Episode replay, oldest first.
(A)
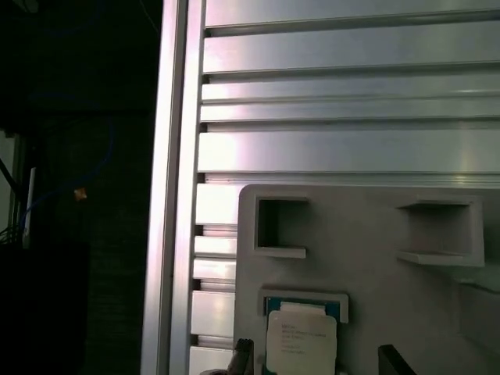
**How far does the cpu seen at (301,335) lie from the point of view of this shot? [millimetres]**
198

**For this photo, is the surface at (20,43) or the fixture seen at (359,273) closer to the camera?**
fixture seen at (359,273)

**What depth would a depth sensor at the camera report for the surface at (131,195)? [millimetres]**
1141

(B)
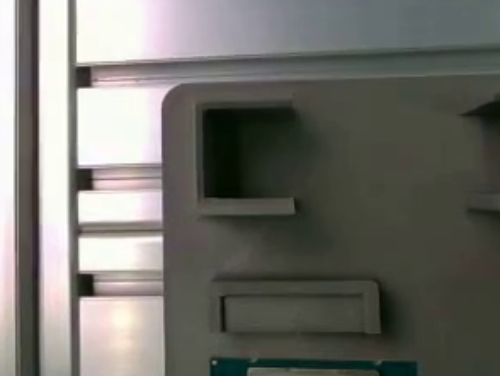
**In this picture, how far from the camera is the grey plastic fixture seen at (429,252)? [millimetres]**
244

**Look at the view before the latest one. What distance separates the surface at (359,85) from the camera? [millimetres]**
227

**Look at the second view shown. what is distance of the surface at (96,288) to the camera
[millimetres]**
260

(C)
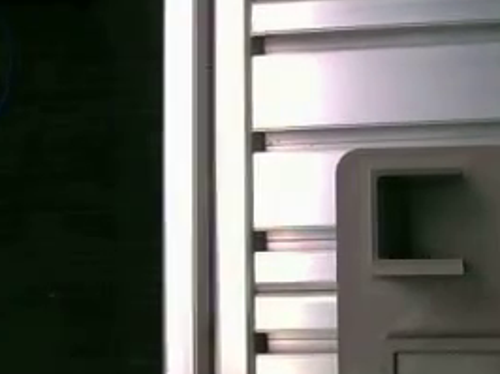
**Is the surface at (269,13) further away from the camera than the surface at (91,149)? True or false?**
False.

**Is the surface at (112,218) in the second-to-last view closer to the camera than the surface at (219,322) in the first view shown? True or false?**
False.

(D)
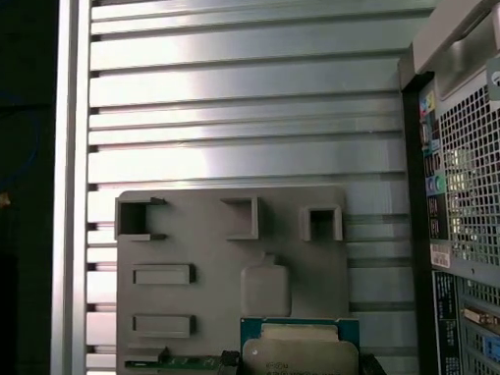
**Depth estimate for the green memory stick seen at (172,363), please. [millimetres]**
345

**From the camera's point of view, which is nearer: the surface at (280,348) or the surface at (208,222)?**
surface at (280,348)

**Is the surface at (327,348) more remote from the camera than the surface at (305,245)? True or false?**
False.

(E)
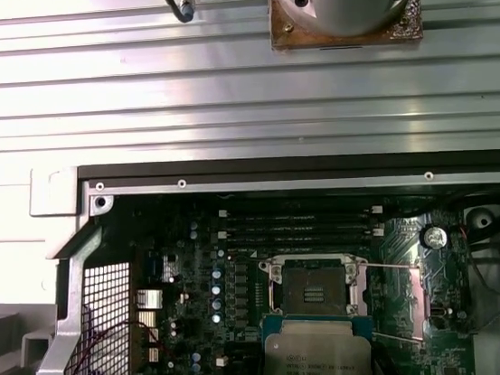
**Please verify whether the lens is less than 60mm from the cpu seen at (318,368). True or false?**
False.

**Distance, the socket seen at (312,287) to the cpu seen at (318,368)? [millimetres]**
205

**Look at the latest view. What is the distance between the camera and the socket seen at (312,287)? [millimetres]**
330

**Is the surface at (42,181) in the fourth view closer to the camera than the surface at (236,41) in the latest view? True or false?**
False.

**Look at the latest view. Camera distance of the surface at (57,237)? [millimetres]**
215

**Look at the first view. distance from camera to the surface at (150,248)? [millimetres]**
232

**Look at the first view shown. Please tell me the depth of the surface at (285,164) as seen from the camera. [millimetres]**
229

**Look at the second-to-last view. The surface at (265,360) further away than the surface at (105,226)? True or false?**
False.

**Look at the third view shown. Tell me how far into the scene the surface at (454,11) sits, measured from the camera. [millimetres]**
287

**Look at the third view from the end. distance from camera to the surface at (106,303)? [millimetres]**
1229

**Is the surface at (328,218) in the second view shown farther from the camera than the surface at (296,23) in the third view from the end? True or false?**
False.

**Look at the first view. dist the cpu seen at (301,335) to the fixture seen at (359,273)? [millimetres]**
56

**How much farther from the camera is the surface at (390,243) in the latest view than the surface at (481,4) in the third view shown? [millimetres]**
43

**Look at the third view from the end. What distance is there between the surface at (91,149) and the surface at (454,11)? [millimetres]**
1026

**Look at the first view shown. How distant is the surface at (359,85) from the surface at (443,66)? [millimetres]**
60

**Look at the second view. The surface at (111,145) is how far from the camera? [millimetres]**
256

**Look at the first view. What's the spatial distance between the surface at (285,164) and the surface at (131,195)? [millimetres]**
1024

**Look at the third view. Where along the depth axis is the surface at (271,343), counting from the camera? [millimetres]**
299

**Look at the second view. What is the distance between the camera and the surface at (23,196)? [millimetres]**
257

